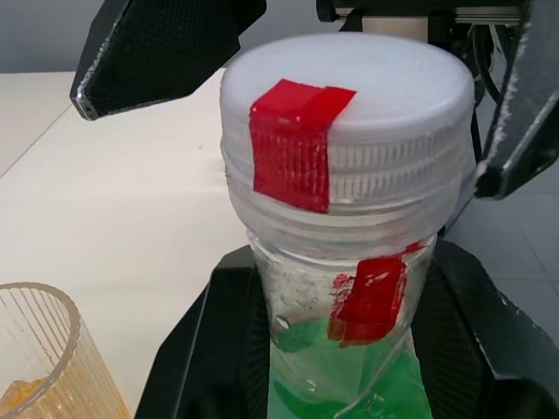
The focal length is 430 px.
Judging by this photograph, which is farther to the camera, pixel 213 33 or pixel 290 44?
pixel 213 33

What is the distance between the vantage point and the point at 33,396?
0.137m

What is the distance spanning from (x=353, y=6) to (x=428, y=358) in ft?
0.305

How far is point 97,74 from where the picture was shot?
7.2cm

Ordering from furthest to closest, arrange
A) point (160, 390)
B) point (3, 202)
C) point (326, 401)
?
point (3, 202) → point (326, 401) → point (160, 390)

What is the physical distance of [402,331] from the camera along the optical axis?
0.075 meters

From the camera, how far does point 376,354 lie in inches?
3.00

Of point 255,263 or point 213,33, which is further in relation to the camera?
point 213,33

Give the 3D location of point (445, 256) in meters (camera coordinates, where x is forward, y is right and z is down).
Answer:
(0.072, 0.029, 0.008)

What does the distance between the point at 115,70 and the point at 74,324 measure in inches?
4.57

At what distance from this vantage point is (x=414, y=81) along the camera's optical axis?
5.9 centimetres

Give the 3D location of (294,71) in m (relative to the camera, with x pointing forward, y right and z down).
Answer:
(0.064, 0.002, -0.021)

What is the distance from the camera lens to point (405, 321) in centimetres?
7.4

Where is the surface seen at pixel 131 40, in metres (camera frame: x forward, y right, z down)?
(0.077, -0.027, -0.030)

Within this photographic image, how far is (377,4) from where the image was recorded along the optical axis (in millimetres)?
111

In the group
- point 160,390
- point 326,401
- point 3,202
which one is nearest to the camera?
point 160,390

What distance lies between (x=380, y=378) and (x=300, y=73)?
0.205ft

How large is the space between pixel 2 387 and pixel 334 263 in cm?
19.1

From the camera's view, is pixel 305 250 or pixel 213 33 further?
pixel 213 33

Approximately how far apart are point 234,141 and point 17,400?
194 mm

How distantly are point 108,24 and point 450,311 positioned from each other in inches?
2.96

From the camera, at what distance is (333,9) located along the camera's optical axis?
0.121 meters

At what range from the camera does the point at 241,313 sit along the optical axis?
6.6 centimetres
